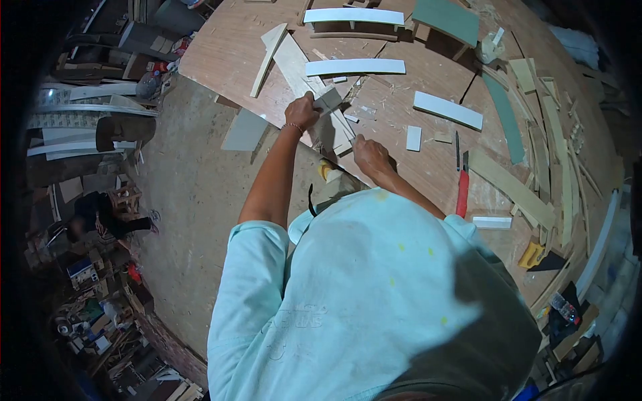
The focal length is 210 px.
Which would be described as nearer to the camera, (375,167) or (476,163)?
(375,167)

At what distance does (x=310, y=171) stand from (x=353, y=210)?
3.386ft

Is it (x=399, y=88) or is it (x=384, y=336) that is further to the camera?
(x=399, y=88)

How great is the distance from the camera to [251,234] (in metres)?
0.239

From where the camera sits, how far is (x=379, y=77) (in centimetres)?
44.4

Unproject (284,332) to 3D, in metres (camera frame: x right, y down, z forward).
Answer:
(-0.042, 0.111, 0.154)

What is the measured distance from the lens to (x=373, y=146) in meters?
0.419

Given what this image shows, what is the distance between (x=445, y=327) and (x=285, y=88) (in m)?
0.615

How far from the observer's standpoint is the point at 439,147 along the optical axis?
462 mm

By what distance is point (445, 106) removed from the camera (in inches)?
16.37

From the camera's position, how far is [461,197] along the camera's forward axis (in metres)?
0.460

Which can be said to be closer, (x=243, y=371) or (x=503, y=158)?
(x=243, y=371)

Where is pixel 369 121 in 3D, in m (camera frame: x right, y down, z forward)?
(0.094, -0.216, 0.480)

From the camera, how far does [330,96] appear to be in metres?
0.443

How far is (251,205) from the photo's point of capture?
0.897ft

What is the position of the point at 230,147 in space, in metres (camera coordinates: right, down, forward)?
(-0.559, -0.329, 1.000)

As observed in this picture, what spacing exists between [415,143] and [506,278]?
38.5 cm

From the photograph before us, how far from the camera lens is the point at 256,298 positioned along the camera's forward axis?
0.186m

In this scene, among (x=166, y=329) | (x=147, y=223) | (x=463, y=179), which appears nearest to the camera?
(x=463, y=179)

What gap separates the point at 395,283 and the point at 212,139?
173.9 cm

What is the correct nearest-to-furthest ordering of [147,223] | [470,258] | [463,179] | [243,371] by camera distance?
[243,371] < [470,258] < [463,179] < [147,223]

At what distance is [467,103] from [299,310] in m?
0.602

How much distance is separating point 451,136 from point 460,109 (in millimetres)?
81
